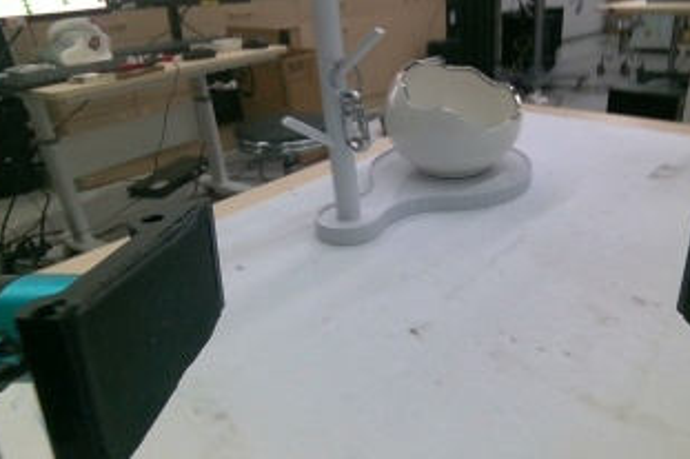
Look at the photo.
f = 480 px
How far back from the lens is the bowl at (469, 131)?
0.423m
Quick check: width of the bowl at (469, 131)?
0.125m
